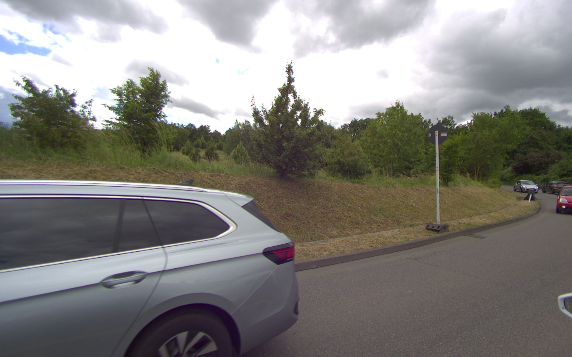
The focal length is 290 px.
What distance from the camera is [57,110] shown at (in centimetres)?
745

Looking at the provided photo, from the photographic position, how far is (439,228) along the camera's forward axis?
8731mm

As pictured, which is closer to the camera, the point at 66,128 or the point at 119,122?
the point at 66,128

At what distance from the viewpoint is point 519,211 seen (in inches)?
534

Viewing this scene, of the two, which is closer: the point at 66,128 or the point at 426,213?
the point at 66,128

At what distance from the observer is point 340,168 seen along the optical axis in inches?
496

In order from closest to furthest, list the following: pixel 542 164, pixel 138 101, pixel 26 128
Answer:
pixel 26 128
pixel 138 101
pixel 542 164

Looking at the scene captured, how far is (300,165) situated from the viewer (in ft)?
33.5

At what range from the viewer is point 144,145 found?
32.8 ft

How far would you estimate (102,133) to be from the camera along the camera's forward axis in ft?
27.2

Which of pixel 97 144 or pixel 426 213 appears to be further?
pixel 426 213

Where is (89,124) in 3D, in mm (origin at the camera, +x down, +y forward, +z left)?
(-1333, 7199, 4887)

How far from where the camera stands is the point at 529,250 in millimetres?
6884

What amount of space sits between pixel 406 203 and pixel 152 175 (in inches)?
355

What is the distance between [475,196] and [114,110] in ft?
58.4

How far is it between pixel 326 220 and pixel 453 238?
693 cm

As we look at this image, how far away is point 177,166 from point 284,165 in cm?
322

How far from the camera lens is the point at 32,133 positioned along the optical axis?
23.7 feet

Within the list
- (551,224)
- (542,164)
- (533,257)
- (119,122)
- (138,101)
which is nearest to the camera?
(533,257)

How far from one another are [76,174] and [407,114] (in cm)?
1560

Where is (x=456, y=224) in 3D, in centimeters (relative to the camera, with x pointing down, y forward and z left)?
(135, 943, -542)

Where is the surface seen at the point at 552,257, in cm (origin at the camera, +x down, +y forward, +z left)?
(158, 623, -562)

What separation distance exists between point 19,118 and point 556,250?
13167 mm
